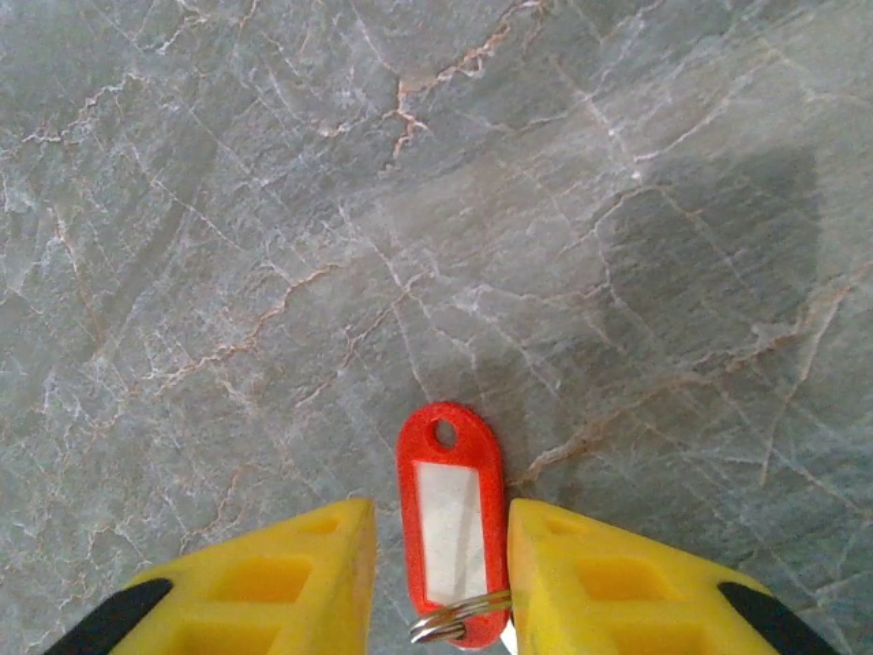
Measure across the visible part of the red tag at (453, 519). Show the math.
Physical size ~ 3.8 cm
Opposite edges: (445, 403), (460, 599)
Size in pixels = sqrt((460 - 445)**2 + (599 - 403)**2) = 197 px
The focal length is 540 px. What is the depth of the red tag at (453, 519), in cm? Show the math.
Distance from the camera = focal length * physical size / size in pixels = 540 * 3.8 / 197 = 10.4 cm
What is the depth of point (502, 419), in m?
0.098
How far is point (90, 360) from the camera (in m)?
0.147
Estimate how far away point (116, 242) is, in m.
0.135
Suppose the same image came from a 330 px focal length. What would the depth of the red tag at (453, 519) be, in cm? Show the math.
Distance from the camera = focal length * physical size / size in pixels = 330 * 3.8 / 197 = 6.4 cm
